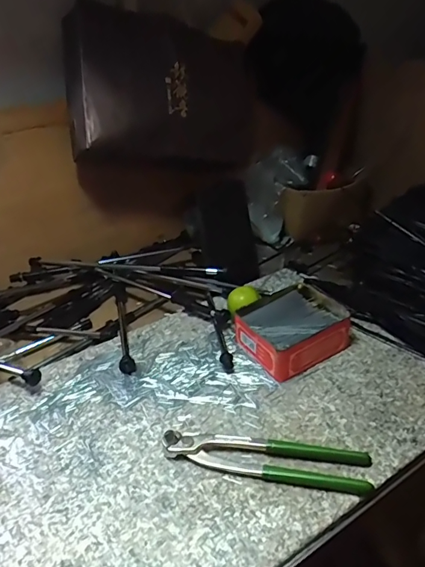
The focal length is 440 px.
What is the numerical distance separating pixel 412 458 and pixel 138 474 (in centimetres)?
27.0

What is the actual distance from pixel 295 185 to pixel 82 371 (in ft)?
1.699

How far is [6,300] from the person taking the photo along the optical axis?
761mm

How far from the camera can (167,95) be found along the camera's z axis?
2.241ft

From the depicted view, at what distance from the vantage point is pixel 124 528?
0.391 m

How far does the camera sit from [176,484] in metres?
0.424

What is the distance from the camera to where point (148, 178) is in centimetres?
75.7

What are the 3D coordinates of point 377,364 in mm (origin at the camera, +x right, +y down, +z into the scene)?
(205, 100, 547)

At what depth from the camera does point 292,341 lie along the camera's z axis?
0.554m

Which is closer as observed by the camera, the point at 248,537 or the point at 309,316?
the point at 248,537

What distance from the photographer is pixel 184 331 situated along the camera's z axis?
0.626 metres

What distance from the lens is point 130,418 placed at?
0.497m

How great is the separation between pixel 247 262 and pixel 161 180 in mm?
203

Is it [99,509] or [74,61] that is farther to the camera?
[74,61]

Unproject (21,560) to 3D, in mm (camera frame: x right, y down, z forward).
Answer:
(-161, 233, 373)

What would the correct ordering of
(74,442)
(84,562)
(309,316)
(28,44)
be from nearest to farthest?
1. (84,562)
2. (74,442)
3. (309,316)
4. (28,44)

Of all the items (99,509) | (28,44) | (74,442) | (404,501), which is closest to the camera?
(99,509)

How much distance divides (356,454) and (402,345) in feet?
0.646

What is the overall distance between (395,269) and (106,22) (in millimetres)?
550

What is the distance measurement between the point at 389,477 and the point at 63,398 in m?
0.365

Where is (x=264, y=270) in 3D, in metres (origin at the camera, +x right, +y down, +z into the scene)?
(0.095, -0.024, 0.808)

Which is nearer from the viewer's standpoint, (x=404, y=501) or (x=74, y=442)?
(x=74, y=442)

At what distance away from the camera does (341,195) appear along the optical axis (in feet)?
2.625
